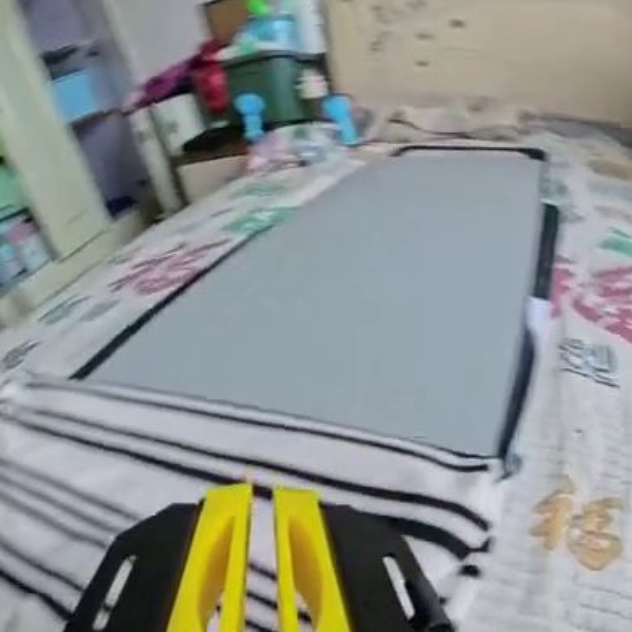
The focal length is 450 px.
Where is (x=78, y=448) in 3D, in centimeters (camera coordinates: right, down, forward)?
(-28.2, 14.0, 48.1)

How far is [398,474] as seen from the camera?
0.36 metres

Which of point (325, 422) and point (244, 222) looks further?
point (244, 222)

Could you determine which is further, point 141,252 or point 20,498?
point 141,252

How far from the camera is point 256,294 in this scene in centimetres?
77.2

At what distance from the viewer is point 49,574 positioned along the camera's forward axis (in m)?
0.33

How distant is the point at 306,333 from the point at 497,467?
33.7 cm

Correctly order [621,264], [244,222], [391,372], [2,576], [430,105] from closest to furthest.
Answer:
1. [2,576]
2. [391,372]
3. [621,264]
4. [244,222]
5. [430,105]

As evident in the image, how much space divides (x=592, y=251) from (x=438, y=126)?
53.45 inches

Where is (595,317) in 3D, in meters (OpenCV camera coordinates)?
(0.398, -0.028, 0.618)

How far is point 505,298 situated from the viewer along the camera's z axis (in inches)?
25.47

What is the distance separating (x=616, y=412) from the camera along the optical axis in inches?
17.67

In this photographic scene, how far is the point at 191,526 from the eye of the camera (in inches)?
3.63

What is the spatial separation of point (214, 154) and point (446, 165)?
1.42 meters

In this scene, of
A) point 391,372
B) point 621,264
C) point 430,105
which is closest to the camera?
point 391,372

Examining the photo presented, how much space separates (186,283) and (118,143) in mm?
3362

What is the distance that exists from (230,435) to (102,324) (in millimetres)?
544

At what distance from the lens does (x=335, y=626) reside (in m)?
0.07

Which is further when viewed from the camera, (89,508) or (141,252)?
(141,252)

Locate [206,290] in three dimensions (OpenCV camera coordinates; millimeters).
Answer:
(-198, -53, 850)

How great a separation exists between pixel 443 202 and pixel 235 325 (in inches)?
25.00

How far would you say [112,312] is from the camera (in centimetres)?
91.3

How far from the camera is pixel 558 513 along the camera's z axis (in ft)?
1.14
